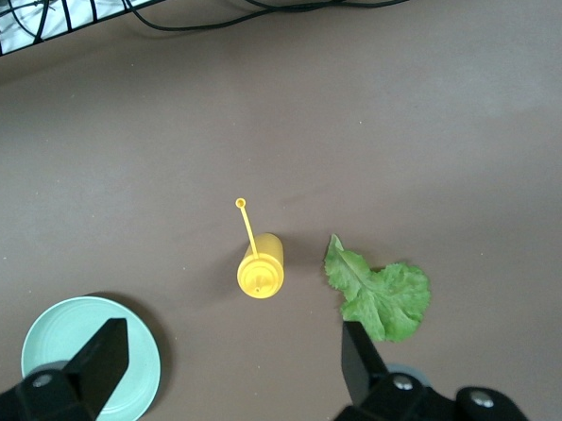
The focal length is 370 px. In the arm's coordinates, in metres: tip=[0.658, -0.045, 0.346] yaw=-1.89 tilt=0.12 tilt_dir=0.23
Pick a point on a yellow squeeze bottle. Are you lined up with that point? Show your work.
Yellow squeeze bottle: at (261, 275)
Where the gripper would land: (264, 248)
Offset right in the image ≈ -0.002 m
Offset up in the image ≈ -0.021 m
Image right, in the arm's axes = (cos(yaw), sin(yaw)) = (cos(-1.89), sin(-1.89)) = (-0.314, -0.949)
Image up, in the arm's axes = (-sin(yaw), cos(yaw)) = (0.949, -0.314)
Move = offset right × image right + offset up × image up = -0.002 × (-0.314, -0.949) + (-0.021) × (0.949, -0.314) = (-0.019, 0.008) m
Target = tip + move = (0.658, -0.045) + (-0.019, 0.008) = (0.639, -0.037) m
Length of the move = √((-0.019)² + 0.008²) = 0.021 m
Lined up (within 0.02 m)? 0.021 ≥ 0.02, so no
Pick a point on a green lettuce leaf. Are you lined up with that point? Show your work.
Green lettuce leaf: at (388, 298)
Where the gripper would land: (264, 248)
Offset right in the image ≈ 0.161 m
Offset up in the image ≈ -0.086 m
Image right, in the arm's axes = (cos(yaw), sin(yaw)) = (cos(-1.89), sin(-1.89)) = (-0.314, -0.949)
Image up, in the arm's axes = (-sin(yaw), cos(yaw)) = (0.949, -0.314)
Move = offset right × image right + offset up × image up = 0.161 × (-0.314, -0.949) + (-0.086) × (0.949, -0.314) = (-0.132, -0.126) m
Target = tip + move = (0.658, -0.045) + (-0.132, -0.126) = (0.526, -0.171) m
Length of the move = √((-0.132)² + (-0.126)²) = 0.182 m
Lined up (within 0.02 m)? 0.182 ≥ 0.02, so no
